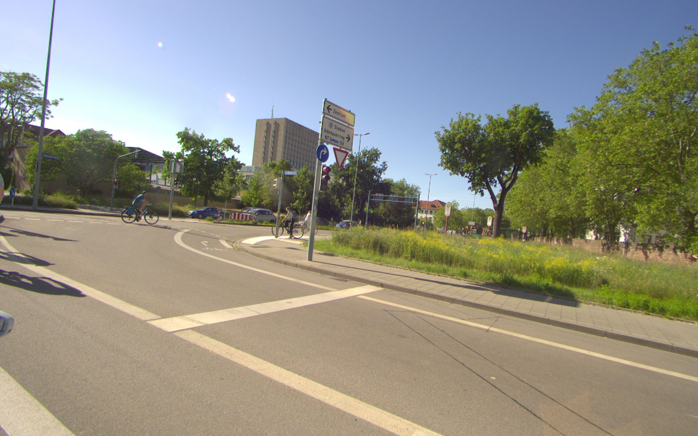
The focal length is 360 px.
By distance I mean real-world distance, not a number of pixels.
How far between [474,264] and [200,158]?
4627 centimetres

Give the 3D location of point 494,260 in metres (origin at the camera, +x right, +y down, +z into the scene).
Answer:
(5.11, 1.13, 12.71)

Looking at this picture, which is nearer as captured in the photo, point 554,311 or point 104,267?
point 104,267

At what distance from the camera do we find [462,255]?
13.4 metres

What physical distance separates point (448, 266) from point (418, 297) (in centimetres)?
460

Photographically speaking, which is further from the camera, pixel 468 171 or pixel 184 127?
pixel 184 127

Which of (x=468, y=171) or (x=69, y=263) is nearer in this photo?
(x=69, y=263)

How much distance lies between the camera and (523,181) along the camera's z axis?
4823cm

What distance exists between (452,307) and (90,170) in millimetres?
41785

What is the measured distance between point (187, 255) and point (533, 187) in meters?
45.7

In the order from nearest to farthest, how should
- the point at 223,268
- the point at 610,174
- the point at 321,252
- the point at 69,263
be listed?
the point at 69,263 < the point at 223,268 < the point at 321,252 < the point at 610,174

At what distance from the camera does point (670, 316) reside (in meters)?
8.90

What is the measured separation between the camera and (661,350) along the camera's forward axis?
6.61 m

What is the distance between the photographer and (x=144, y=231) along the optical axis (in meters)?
15.8

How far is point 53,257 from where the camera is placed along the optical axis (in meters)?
7.90

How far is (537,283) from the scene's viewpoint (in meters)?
11.0

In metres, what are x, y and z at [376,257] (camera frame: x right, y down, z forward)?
(0.99, 1.10, 13.83)

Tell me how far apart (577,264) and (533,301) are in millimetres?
3958

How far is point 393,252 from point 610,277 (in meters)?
7.54

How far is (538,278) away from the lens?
37.0 feet

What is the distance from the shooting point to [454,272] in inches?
472

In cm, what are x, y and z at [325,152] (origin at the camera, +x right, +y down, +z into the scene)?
(-83, -247, 1216)

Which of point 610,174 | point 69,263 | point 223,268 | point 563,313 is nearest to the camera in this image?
point 69,263
